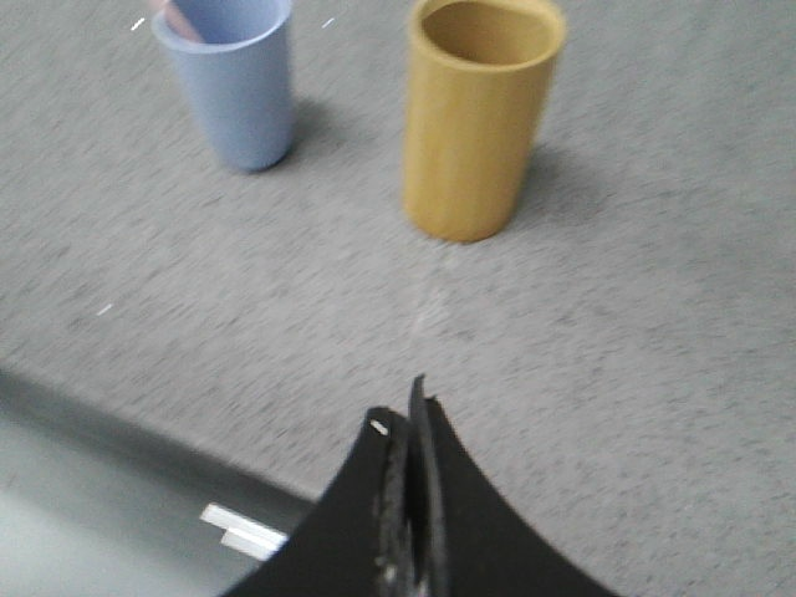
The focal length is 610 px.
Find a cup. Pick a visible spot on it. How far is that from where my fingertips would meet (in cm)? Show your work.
Where the fingertips would meet: pixel (409, 452), depth ≈ 11.7 cm
Cup: pixel (481, 55), depth ≈ 37.1 cm
Ahead = object depth - fingertip depth = 37.1 - 11.7 = 25.4 cm
Right of the fingertips ≈ 5.0 cm
Down from the fingertips ≈ -17.0 cm
Straight-line distance = √(ahead² + right² + down²) = √(25.4² + 5.0² + (-17.0)²) = 31.0 cm
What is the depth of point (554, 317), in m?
0.372
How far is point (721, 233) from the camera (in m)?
0.413
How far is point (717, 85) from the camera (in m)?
0.507
